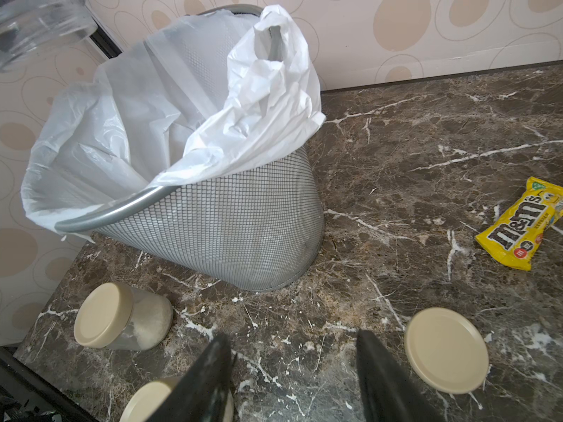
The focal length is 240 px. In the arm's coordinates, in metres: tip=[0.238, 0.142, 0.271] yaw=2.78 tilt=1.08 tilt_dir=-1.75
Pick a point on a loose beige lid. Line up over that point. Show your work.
Loose beige lid: pixel (446, 350)
Where the gripper would land: (362, 367)
Offset right in the image: about 0.098 m
Offset up in the image: about 0.015 m
Image right, in the arm's axes = (cos(yaw), sin(yaw)) = (cos(2.78), sin(2.78)) = (-0.935, 0.354)
Image up, in the arm's axes = (-sin(yaw), cos(yaw)) = (-0.354, -0.935)
Move = offset right * image right + offset up * image up = 0.098 * (-0.935, 0.354) + 0.015 * (-0.354, -0.935) = (-0.097, 0.021) m
Goal = tip + move = (0.238, 0.142) + (-0.097, 0.021) = (0.141, 0.163) m
Distance to move = sqrt((-0.097)^2 + 0.021^2) = 0.099 m
Lined up before the move (within 0.02 m)? 0.099 >= 0.02, so no
